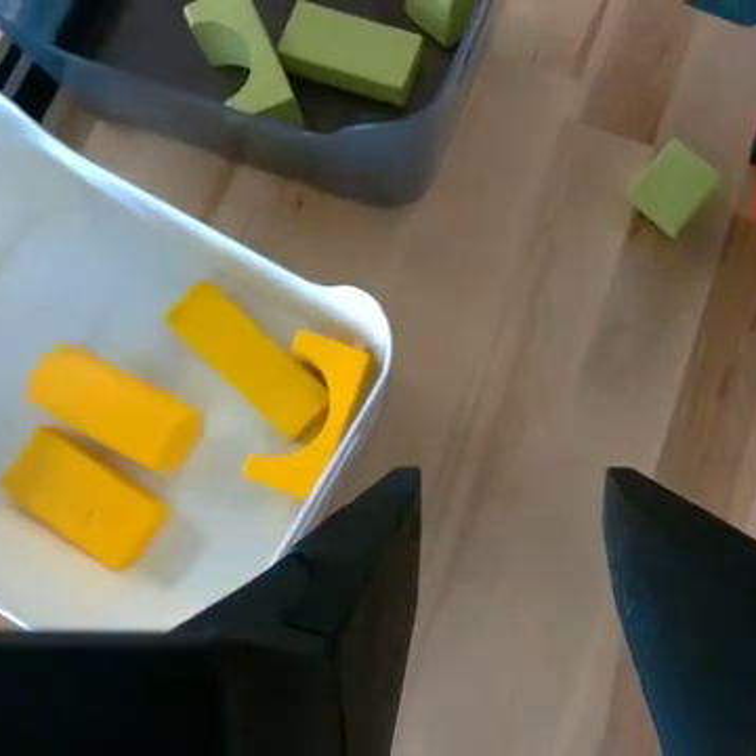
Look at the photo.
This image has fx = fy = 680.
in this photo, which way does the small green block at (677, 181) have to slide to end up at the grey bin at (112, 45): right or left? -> left
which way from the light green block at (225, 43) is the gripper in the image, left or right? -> right
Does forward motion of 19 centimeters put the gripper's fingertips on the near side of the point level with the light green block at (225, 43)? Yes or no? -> yes
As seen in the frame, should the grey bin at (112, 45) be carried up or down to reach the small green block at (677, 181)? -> down
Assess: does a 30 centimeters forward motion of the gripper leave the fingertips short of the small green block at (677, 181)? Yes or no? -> no
